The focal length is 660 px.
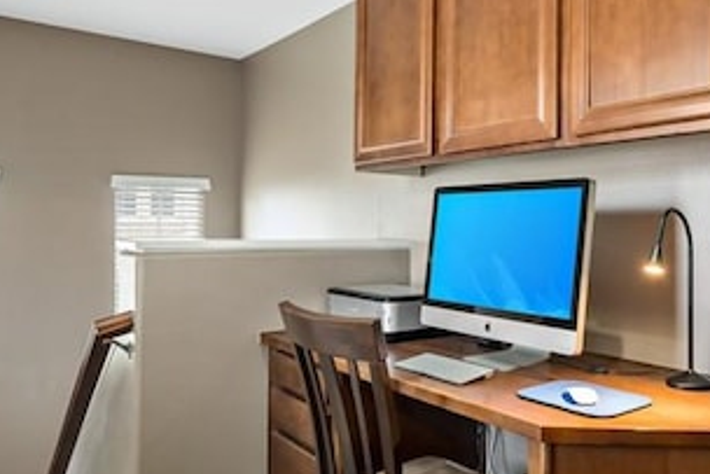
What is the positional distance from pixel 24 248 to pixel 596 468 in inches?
156

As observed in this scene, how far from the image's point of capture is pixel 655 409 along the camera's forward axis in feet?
4.49

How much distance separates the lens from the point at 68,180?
4.56 metres

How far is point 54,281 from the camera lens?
4.48 meters

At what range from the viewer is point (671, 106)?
1416 mm

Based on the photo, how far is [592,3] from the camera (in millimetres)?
1612

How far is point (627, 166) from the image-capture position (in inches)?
75.7

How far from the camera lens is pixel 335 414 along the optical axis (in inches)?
67.4

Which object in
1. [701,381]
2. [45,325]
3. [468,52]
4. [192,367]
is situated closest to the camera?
[701,381]

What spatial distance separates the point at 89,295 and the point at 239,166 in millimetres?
1332

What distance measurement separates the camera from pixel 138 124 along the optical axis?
478 centimetres

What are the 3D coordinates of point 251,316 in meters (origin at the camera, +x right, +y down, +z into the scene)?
(-0.36, 0.29, 2.59)

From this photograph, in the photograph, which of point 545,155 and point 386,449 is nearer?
point 386,449

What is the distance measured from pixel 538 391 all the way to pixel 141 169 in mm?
3804

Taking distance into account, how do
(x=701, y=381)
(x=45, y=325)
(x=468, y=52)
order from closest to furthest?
(x=701, y=381)
(x=468, y=52)
(x=45, y=325)

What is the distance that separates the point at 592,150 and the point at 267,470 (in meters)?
1.71

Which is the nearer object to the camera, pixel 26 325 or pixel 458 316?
pixel 458 316

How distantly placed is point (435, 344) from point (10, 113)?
10.8 feet

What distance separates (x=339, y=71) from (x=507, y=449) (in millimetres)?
2401

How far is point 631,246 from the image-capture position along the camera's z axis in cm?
192

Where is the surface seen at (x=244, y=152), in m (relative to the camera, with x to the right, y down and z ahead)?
(-0.76, -0.63, 5.13)

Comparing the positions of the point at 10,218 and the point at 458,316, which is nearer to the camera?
the point at 458,316

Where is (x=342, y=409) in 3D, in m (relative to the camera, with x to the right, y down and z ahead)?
(-0.02, 0.43, 1.70)
